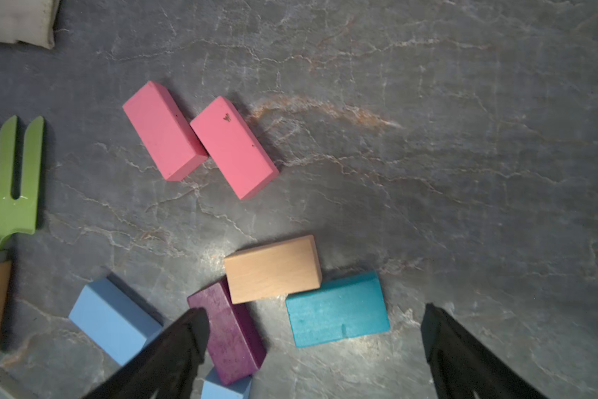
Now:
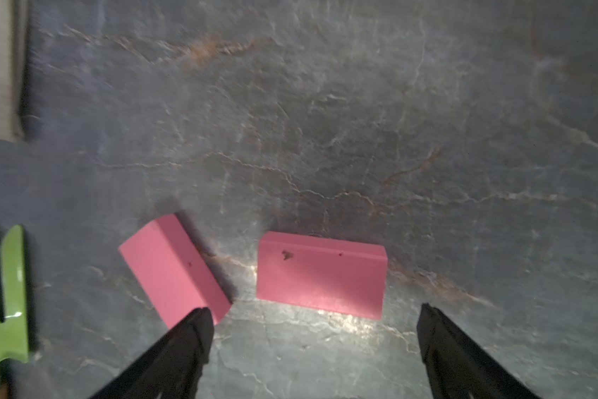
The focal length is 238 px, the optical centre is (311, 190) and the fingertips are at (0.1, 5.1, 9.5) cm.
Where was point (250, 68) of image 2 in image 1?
out of view
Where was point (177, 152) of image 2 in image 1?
[171, 42]
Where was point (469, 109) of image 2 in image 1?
out of view
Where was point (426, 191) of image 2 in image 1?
[347, 48]
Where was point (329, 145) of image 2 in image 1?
[279, 24]
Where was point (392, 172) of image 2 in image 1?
[323, 38]
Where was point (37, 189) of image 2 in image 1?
[60, 85]
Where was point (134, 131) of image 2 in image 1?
[139, 32]
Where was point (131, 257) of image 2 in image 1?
[132, 112]
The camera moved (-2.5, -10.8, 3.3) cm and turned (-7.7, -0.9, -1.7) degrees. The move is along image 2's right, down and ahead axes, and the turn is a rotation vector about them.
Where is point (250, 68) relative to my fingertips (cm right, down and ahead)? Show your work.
In image 1: out of view, so can't triangulate
Depth by eye ≈ 11.9 cm
Right of the camera ≈ -3.1 cm
Down from the camera ≈ -5.7 cm
Offset = (right, down, depth) - fingertips = (-3.1, -5.7, 11.9) - (0.1, 5.1, 9.5) = (-3.2, -10.8, 2.4) cm
Would closing now pinch that exact spot? no
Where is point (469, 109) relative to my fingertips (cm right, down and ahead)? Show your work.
In image 1: out of view, so can't triangulate
Depth by eye ≈ 10.5 cm
Right of the camera ≈ 7.0 cm
Down from the camera ≈ -3.3 cm
Offset = (right, down, depth) - fingertips = (7.0, -3.3, 10.5) - (0.1, 5.1, 9.5) = (6.9, -8.4, 1.0) cm
Would closing now pinch that exact spot? no
